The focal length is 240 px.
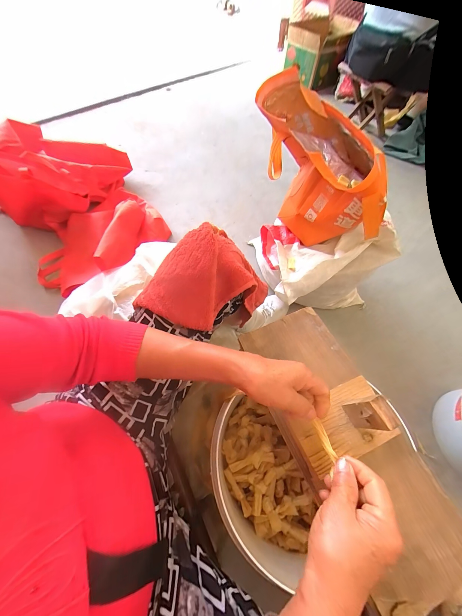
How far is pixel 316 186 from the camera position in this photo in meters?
0.518

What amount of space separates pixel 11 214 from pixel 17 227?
3.52 inches

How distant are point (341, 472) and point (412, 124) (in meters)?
2.048

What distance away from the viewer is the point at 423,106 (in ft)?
4.669

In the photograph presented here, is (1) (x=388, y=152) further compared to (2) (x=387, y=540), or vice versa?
(1) (x=388, y=152)

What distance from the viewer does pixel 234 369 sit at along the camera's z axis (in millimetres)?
280

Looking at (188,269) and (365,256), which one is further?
(365,256)

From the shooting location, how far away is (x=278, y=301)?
807 millimetres

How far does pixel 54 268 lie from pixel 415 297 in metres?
1.343

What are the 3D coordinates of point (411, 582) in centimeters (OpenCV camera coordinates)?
(21.5, 32.5, 28.1)

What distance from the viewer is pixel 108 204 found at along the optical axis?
1031 millimetres

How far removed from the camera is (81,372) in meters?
0.278

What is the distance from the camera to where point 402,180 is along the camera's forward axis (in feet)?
4.018

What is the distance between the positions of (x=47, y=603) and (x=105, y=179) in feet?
4.028

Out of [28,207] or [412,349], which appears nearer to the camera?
[412,349]

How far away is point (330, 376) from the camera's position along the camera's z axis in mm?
396

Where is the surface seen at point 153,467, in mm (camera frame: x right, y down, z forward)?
(-111, 227, 339)

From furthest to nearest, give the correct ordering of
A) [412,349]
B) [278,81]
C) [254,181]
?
[254,181], [412,349], [278,81]

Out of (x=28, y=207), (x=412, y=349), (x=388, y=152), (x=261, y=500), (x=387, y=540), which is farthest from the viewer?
(x=388, y=152)

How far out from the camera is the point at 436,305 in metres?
0.870

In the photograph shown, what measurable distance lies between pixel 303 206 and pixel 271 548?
0.662m

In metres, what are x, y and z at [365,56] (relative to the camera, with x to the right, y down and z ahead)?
(0.628, -1.174, 1.106)

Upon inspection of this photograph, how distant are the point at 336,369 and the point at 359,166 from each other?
0.496 meters
